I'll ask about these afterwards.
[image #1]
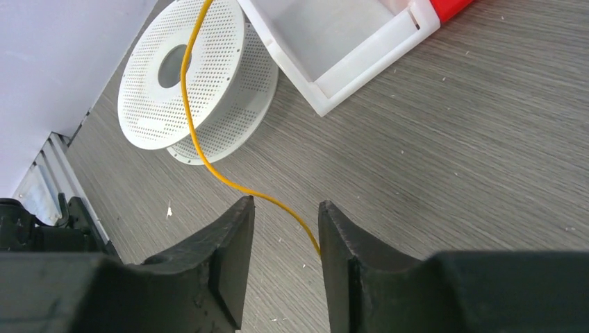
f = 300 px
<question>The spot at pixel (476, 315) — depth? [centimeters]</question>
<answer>3.1 cm.</answer>
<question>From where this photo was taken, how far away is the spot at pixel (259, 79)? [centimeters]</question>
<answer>35.4 cm.</answer>
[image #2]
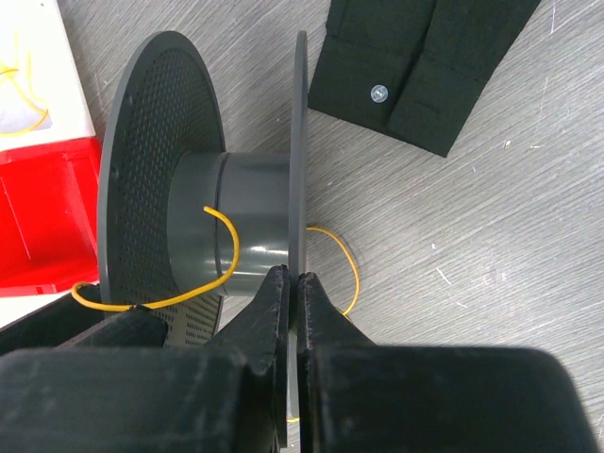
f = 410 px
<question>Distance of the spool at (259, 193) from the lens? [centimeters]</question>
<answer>20.6 cm.</answer>
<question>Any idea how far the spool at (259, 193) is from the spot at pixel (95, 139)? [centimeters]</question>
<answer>22.0 cm.</answer>
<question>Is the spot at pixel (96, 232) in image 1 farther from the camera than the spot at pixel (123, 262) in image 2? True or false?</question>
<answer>True.</answer>
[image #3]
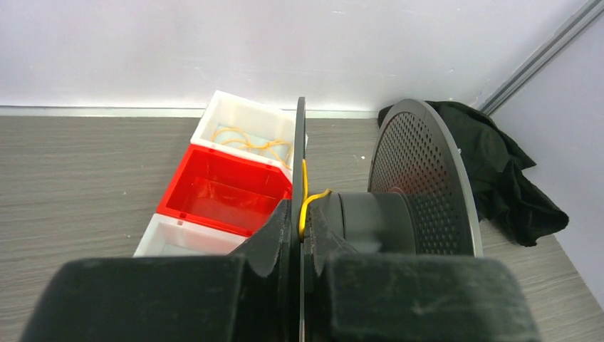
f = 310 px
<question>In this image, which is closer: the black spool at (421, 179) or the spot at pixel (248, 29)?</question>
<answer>The black spool at (421, 179).</answer>
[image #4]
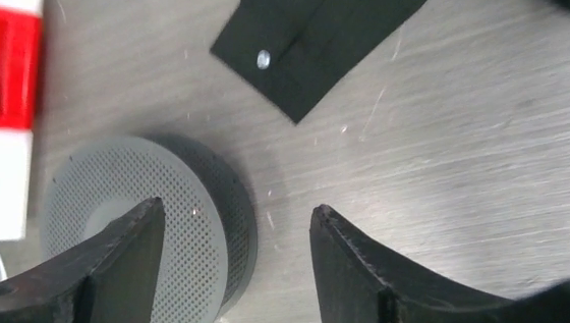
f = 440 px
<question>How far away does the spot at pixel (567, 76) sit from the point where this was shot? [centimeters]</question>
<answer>32.7 cm.</answer>
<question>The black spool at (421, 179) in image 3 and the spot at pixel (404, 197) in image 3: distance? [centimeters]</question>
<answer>2.1 cm.</answer>
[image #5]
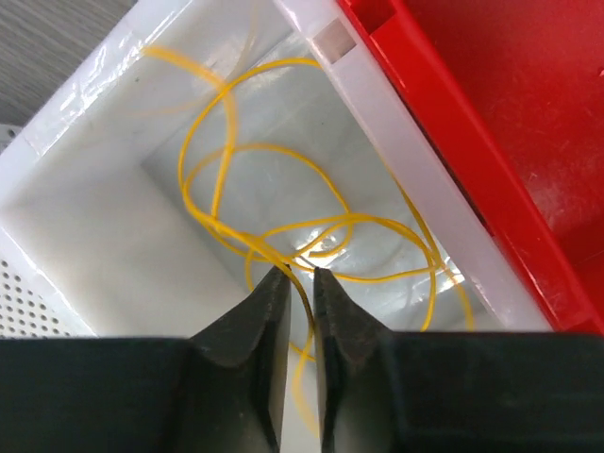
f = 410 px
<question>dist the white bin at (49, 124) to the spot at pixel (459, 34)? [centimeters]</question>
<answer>13.8 cm.</answer>
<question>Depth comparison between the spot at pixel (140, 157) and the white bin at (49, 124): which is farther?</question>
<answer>The spot at pixel (140, 157).</answer>
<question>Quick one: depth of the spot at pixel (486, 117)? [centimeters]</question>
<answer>15.6 cm.</answer>
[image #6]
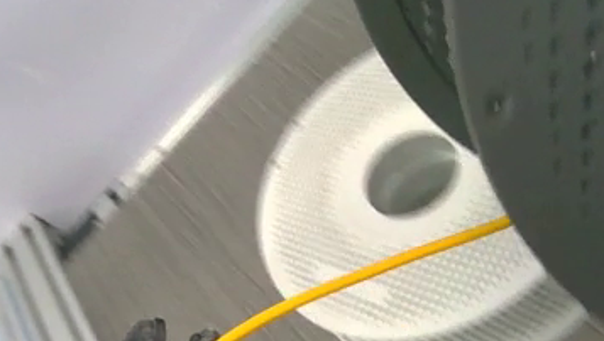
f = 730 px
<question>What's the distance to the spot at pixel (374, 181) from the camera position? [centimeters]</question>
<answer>44.1 cm.</answer>
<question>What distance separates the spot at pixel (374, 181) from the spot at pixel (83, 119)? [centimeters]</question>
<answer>36.3 cm.</answer>
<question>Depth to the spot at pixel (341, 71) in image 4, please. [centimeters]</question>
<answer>36.7 cm.</answer>
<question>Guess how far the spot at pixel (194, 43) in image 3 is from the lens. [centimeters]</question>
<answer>50.0 cm.</answer>
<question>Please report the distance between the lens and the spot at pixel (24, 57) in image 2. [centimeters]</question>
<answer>37.7 cm.</answer>
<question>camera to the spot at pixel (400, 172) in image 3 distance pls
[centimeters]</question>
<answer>18.0 cm.</answer>
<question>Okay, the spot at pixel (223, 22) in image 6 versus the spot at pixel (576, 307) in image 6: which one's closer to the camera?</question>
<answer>The spot at pixel (576, 307) in image 6.</answer>
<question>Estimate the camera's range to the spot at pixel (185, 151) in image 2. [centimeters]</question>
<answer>22.4 cm.</answer>
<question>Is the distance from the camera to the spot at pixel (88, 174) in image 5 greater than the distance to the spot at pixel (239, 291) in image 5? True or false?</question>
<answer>False.</answer>
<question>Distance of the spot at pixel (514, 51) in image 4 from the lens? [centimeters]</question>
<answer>33.5 cm.</answer>
